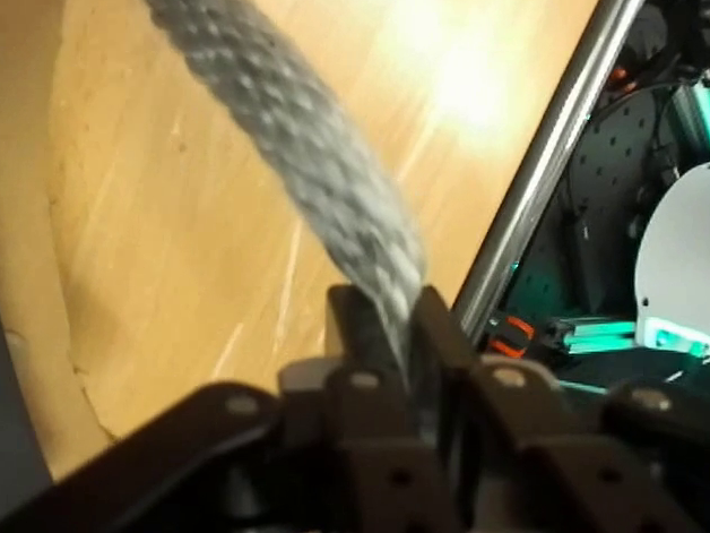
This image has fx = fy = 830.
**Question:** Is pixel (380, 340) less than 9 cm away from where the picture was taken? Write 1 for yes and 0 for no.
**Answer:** 0

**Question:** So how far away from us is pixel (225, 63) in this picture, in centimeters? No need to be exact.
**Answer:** It's about 16 cm away.

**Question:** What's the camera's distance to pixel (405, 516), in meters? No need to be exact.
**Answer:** Pixel (405, 516) sits about 0.09 m away.

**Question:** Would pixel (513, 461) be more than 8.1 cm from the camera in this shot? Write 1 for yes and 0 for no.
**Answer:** 1

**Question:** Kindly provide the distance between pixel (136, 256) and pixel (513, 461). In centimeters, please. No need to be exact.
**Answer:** I get 21 cm.

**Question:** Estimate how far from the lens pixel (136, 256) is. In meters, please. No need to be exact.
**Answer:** 0.30 m, roughly.

